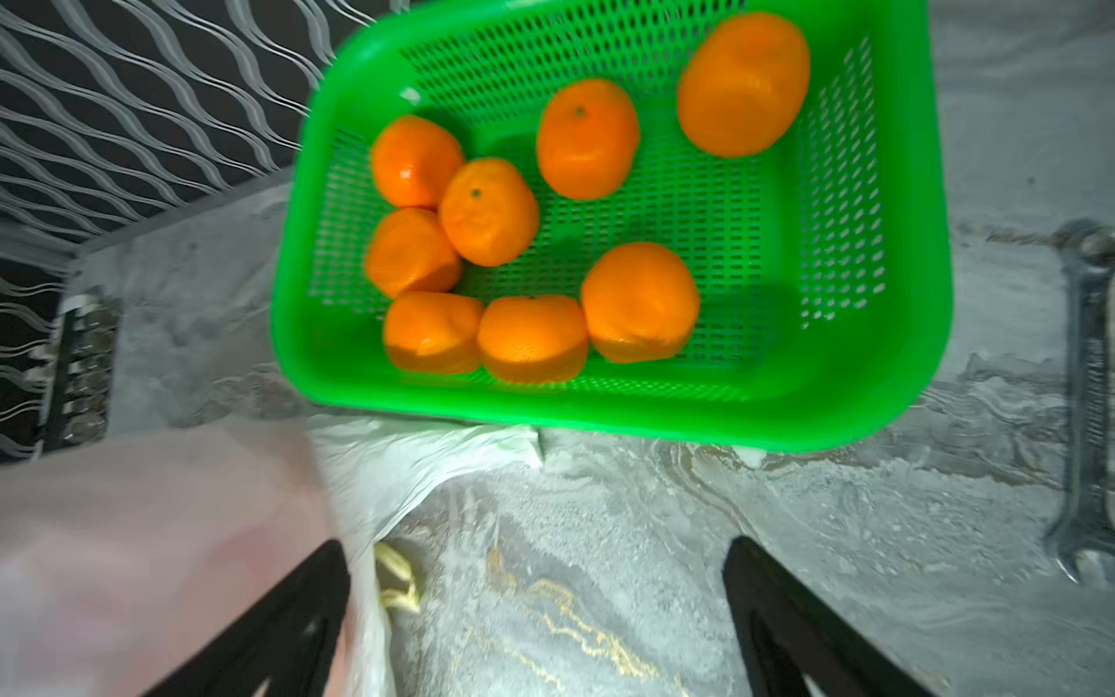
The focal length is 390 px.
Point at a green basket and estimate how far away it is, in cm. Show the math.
Location: (807, 230)
Edges: (286, 225), (946, 225)
Apparent size = 946 - 286 = 660 px
Physical size: about 37.6 cm
Distance from the camera = focal length * physical size / apparent size = 390 * 37.6 / 660 = 22.2 cm
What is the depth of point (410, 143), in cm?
30.2
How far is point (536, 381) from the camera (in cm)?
23.4
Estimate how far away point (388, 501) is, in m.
0.303
